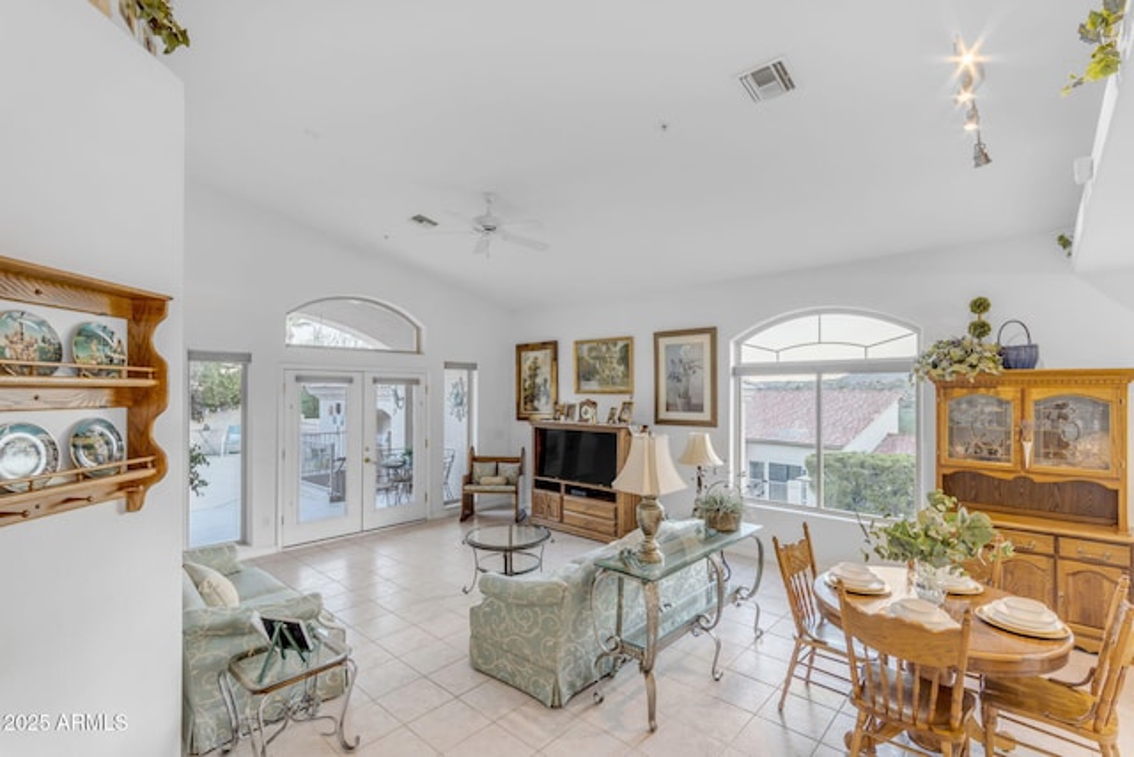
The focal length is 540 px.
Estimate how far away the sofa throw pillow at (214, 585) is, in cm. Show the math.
Edges: (183, 563), (239, 604)
Actual size: about 41.0 cm
Size in the image = sqrt((239 - 183)^2 + (604 - 563)^2) = 69 px
Depth = focal length * actual size / size in the image = 540 * 41.0 / 69 = 320.9 cm
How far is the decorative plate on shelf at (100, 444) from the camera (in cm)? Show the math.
Edges: (96, 417), (96, 477)
Actual size: about 20.6 cm
Size in the image = 477 - 417 = 60 px
Depth = focal length * actual size / size in the image = 540 * 20.6 / 60 = 185.4 cm
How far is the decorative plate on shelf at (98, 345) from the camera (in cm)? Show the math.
Edges: (98, 321), (98, 377)
Actual size: about 19.2 cm
Size in the image = 377 - 321 = 56 px
Depth = focal length * actual size / size in the image = 540 * 19.2 / 56 = 185.1 cm
